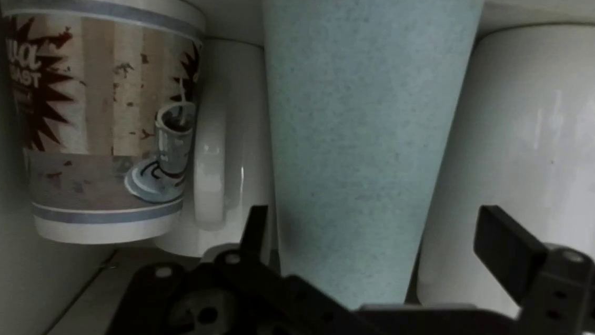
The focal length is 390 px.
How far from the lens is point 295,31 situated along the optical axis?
0.134 metres

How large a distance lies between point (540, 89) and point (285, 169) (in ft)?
0.394

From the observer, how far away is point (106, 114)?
0.544 ft

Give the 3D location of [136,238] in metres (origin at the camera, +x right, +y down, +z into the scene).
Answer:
(-0.077, 0.034, 0.184)

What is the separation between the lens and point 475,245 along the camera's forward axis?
0.160 metres

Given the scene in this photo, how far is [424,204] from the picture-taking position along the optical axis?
6.10 inches

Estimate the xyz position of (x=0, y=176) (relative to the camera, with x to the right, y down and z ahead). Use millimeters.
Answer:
(-147, 4, 193)

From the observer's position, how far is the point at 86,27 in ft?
0.512

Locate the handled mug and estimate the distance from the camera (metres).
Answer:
(246, 116), 0.257 metres

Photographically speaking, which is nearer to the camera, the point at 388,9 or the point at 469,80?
the point at 388,9

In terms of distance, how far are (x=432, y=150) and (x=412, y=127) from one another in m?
0.015

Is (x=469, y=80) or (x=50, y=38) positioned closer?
(x=50, y=38)

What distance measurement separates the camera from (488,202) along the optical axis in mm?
185

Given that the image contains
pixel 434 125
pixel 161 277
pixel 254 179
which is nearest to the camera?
pixel 161 277

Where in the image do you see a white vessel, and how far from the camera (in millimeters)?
(536, 152), 174 millimeters

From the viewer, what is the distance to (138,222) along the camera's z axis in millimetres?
183

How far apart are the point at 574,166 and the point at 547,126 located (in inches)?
0.82

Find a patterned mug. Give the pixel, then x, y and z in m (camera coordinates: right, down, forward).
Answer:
[103,116], at (-0.083, -0.022, 0.166)

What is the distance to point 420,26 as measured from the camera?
12.5 centimetres

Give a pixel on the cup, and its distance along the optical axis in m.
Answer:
(366, 136), 0.137 m

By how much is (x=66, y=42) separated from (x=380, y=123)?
128 mm
